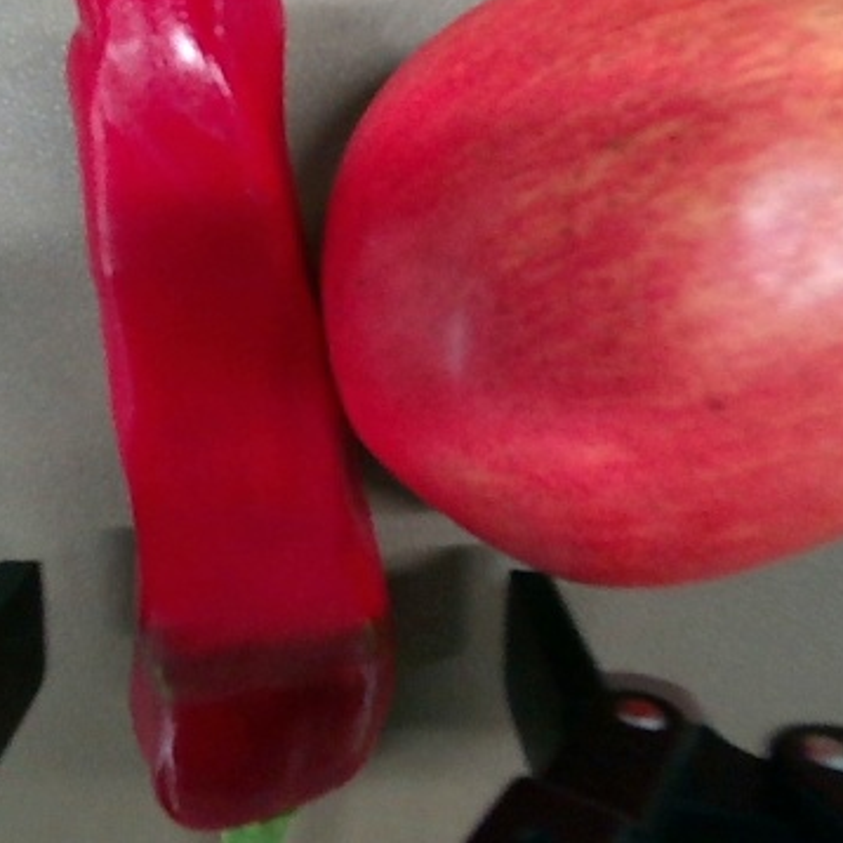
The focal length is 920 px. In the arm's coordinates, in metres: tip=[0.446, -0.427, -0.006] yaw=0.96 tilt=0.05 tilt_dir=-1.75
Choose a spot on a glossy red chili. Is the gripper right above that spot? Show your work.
Glossy red chili: at (264, 653)
Spot straight below the gripper: (275, 632)
Gap right in the picture ≈ 0.002 m
Gap up in the picture ≈ 0.015 m (measured parallel to the ground, though from here the point appears below the landing spot)
Picture right, in the arm's axes = (cos(yaw), sin(yaw)) = (cos(0.96), sin(0.96)) = (0.574, 0.819)
Picture up, in the arm's axes = (-sin(yaw), cos(yaw)) = (-0.819, 0.574)
Move = gap right × picture right + gap up × picture up = 0.002 × (0.574, 0.819) + 0.015 × (-0.819, 0.574) = (-0.011, 0.010) m
Target = tip + move = (0.446, -0.427) + (-0.011, 0.010) = (0.435, -0.417) m
Distance to move = √((-0.011)² + 0.010²) = 0.015 m
Lined up (within 0.02 m)? 0.015 < 0.02, so yes
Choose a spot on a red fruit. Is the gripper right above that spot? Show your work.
Red fruit: at (667, 283)
Spot straight below the gripper: (275, 632)
Gap right in the picture ≈ 0.045 m
Gap up in the picture ≈ 0.070 m
Picture right, in the arm's axes = (cos(yaw), sin(yaw)) = (cos(0.96), sin(0.96)) = (0.574, 0.819)
Picture up, in the arm's axes = (-sin(yaw), cos(yaw)) = (-0.819, 0.574)
Move = gap right × picture right + gap up × picture up = 0.045 × (0.574, 0.819) + 0.070 × (-0.819, 0.574) = (-0.032, 0.077) m
Target = tip + move = (0.446, -0.427) + (-0.032, 0.077) = (0.414, -0.350) m
Distance to move = √((-0.032)² + 0.077²) = 0.083 m
Lined up (within 0.02 m)? 0.083 ≥ 0.02, so no
